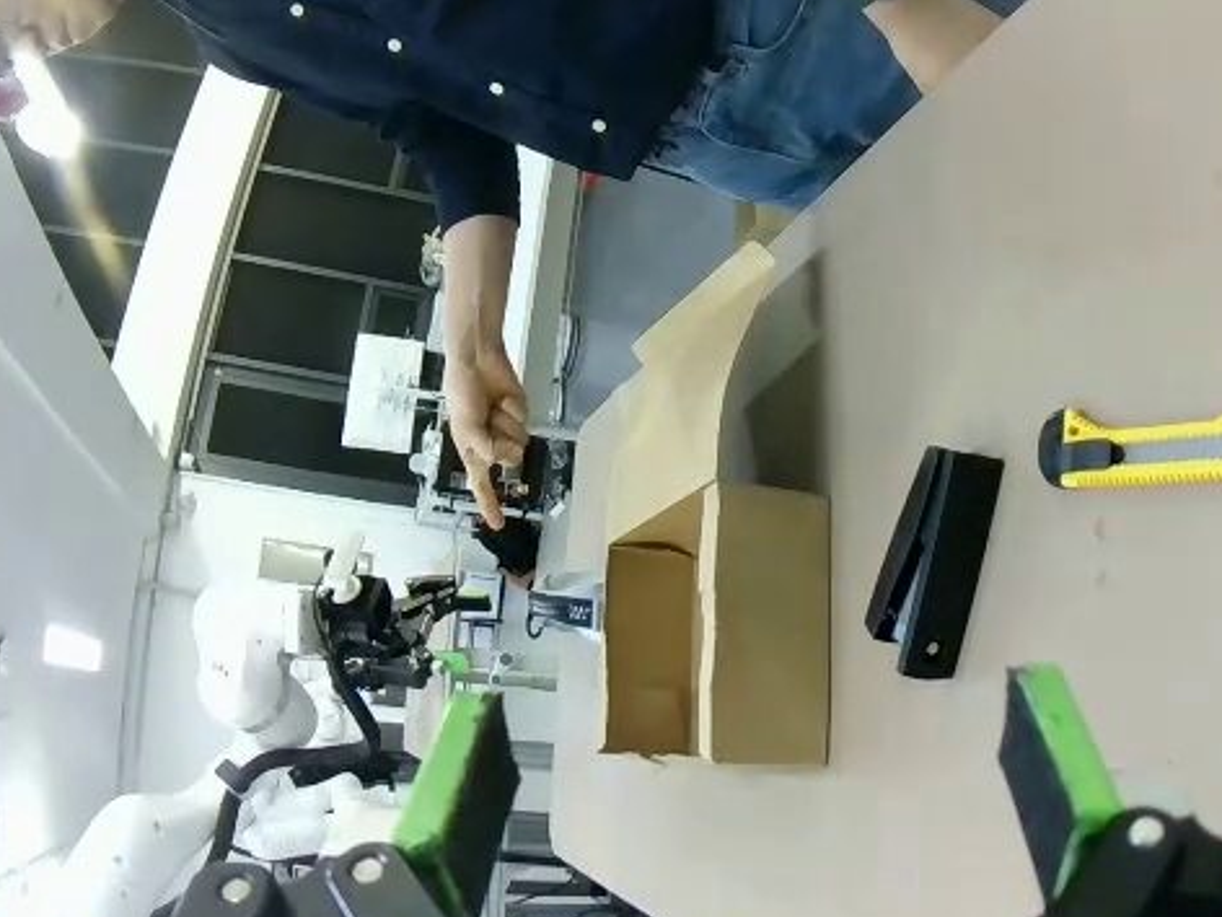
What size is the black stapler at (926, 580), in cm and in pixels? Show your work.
True size ≈ 12.0 cm
Opposite edges: (903, 675), (959, 452)
Apparent size = √((959 − 903)² + (675 − 452)²) = 230 px
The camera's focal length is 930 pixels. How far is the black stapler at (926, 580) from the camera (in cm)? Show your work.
Depth = focal length × true size / apparent size = 930 × 12.0 / 230 = 48.5 cm
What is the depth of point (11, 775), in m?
2.88
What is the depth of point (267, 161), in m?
6.34
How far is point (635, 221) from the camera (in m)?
4.42
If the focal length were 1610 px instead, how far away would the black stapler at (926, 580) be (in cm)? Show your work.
Depth = focal length × true size / apparent size = 1610 × 12.0 / 230 = 84.0 cm
